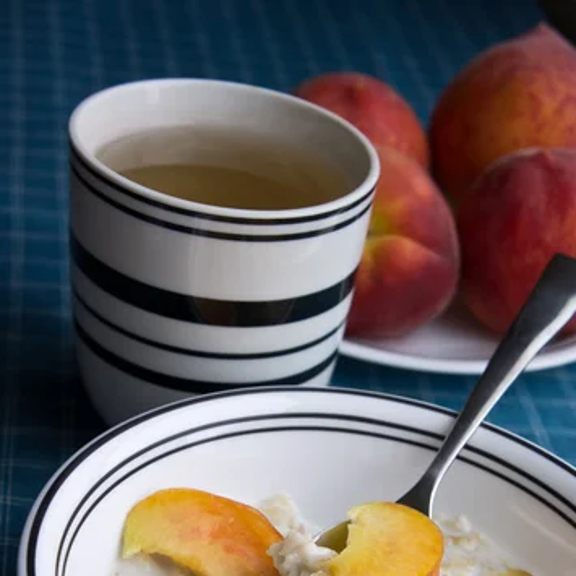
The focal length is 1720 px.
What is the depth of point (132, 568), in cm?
43.8
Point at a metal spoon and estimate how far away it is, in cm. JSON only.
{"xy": [500, 373], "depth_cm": 48.9}
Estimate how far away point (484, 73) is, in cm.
60.3
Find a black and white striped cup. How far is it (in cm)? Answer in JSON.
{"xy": [206, 255], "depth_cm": 44.7}
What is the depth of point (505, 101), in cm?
59.6
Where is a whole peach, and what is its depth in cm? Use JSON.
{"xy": [404, 253], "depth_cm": 53.7}
